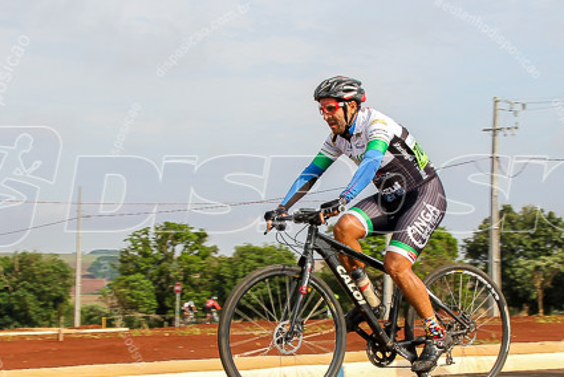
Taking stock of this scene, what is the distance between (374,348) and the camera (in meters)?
7.46

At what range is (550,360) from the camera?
1038 centimetres

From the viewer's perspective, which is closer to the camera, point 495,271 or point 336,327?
point 336,327

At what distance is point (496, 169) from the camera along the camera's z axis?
47.5 m

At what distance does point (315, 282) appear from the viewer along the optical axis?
23.7ft

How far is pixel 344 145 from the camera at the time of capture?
291 inches

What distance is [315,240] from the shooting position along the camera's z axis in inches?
284

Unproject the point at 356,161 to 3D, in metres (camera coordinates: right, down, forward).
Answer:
(0.57, -0.20, 7.37)

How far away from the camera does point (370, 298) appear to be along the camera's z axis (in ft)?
24.1

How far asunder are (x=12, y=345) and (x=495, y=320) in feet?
28.7

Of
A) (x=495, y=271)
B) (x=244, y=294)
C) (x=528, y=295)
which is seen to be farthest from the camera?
(x=528, y=295)

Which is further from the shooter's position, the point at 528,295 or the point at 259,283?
the point at 528,295

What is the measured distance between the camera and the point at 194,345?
1358 cm

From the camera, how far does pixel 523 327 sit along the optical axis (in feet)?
52.8

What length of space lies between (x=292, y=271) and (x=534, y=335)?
8291 millimetres

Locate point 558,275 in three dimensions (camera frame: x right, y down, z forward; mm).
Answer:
(20410, 6427, 70560)

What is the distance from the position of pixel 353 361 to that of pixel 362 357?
0.40m

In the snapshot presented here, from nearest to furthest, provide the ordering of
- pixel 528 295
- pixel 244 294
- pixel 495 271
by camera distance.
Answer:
pixel 244 294
pixel 495 271
pixel 528 295

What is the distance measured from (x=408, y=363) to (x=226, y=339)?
181 centimetres

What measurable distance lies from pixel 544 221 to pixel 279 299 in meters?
73.0

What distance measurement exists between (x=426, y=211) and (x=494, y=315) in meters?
1.22

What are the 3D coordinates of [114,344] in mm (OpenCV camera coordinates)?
(-2377, 2235, 14006)
